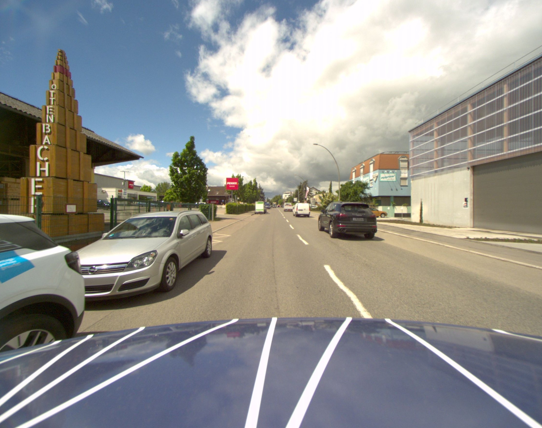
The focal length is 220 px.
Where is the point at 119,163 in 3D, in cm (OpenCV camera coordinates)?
(-1163, -392, 1711)

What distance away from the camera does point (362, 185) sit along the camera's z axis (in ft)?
135

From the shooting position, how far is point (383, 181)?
39.4m

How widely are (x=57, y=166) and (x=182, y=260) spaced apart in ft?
18.2

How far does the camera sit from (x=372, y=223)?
8.41 meters

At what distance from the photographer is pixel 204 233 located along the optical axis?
6.50 meters

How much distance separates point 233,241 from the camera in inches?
423

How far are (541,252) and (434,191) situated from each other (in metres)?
21.1

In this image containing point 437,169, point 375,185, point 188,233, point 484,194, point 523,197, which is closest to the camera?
point 188,233

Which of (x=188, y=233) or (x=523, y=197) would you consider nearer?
(x=188, y=233)

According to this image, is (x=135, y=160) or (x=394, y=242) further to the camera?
(x=135, y=160)

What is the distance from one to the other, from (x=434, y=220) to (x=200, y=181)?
1073 inches

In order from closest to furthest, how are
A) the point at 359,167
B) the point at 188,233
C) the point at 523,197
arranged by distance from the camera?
the point at 188,233 → the point at 523,197 → the point at 359,167

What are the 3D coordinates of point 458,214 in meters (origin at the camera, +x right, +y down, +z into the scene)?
(19.26, 0.00, 22.31)

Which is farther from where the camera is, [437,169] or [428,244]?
[437,169]

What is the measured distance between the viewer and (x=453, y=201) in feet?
75.1

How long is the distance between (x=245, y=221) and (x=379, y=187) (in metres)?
28.0

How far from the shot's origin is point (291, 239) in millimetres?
10337

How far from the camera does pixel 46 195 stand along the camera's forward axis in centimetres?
647

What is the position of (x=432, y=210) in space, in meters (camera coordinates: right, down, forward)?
(19.36, -0.41, 26.06)

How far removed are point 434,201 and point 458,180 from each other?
396cm

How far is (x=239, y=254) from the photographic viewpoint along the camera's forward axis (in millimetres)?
7821

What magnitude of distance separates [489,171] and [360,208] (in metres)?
19.6
